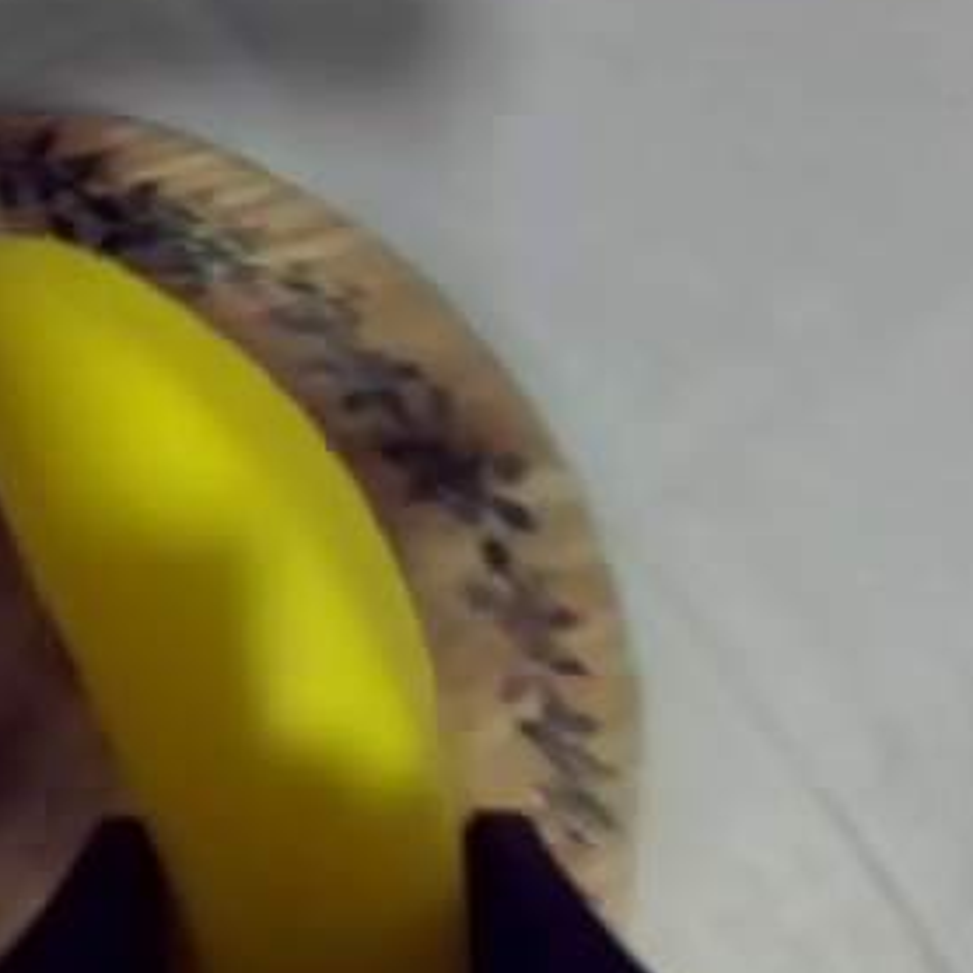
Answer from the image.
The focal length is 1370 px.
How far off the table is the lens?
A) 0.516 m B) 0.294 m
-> B) 0.294 m
